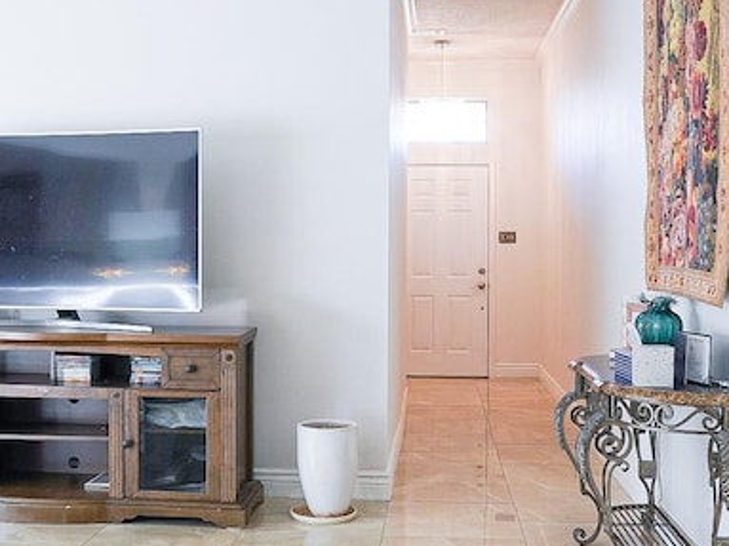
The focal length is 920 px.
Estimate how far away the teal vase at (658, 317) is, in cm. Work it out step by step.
Endpoints: (633, 322), (682, 322)
True span ≈ 15.9 cm
Span in pixels = 682 - 633 = 49 px
Depth = focal length * true span / span in pixels = 920 * 15.9 / 49 = 298.5 cm
